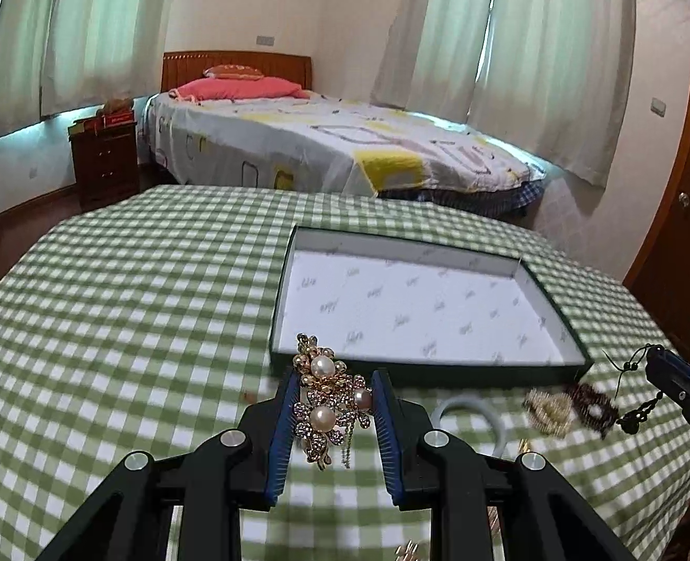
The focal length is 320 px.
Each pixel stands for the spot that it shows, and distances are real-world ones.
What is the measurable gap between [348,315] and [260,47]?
2.810m

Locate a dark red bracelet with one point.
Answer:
[592,406]

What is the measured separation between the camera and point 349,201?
60.1 centimetres

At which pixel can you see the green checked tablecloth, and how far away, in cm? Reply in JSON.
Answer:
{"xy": [126, 327], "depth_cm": 25.4}

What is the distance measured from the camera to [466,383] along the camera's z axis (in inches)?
10.07

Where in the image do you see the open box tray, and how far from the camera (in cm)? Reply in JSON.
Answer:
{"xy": [419, 373], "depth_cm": 24.3}

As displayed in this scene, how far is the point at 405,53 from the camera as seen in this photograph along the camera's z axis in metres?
1.760

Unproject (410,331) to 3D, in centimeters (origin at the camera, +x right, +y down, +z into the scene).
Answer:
(6.5, 5.0, 31.4)

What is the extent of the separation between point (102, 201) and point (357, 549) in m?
2.231

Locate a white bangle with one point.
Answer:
(467,407)

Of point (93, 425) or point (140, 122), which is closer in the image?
point (93, 425)

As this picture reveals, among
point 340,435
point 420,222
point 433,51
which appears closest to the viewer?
point 340,435

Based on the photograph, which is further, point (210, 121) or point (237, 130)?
point (210, 121)

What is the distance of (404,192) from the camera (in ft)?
2.451

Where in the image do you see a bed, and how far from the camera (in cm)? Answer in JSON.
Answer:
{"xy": [336, 138], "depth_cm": 73.6}

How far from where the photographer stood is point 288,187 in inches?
31.07

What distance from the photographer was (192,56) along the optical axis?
1762 millimetres

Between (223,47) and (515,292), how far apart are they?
269.5 centimetres

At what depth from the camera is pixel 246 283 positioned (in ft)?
1.109

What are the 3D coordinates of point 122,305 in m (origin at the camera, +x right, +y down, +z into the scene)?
(-0.231, 0.023, 0.276)

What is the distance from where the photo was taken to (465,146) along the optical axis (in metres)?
1.246

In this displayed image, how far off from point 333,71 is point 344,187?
2368 millimetres
